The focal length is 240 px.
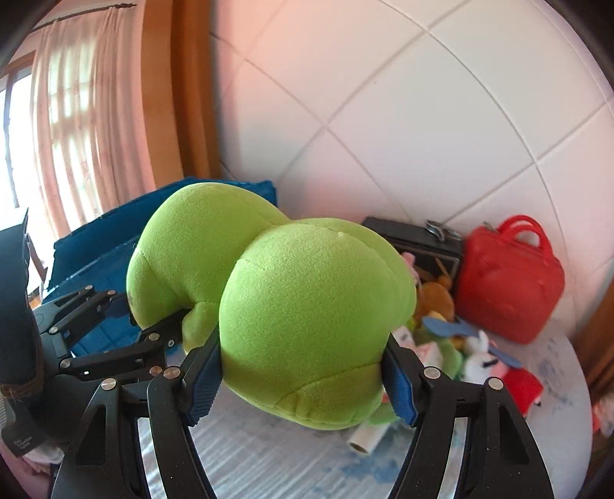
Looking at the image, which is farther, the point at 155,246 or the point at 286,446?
the point at 286,446

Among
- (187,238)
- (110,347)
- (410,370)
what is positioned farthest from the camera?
(110,347)

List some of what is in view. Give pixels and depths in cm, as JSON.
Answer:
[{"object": "table", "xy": [269, 453], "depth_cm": 30.3}, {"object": "plush", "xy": [307, 319], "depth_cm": 8.8}]

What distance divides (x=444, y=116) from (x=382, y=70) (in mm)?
194

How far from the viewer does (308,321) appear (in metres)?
0.088

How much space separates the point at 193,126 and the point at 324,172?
0.524 m

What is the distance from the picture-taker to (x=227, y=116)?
2.409 feet

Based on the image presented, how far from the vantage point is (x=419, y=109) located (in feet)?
1.457

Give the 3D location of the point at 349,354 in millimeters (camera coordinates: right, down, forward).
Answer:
(18, 36, 87)

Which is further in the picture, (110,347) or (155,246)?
(110,347)

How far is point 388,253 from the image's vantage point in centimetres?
12.0

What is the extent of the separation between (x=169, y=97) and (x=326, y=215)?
75.5 cm

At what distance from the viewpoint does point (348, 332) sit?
8.8cm

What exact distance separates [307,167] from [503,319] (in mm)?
690

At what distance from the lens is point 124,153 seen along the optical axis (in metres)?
1.127

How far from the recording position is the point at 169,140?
0.733m

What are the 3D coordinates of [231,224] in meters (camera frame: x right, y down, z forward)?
(-0.042, -0.022, 0.133)

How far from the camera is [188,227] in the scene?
12.8 cm
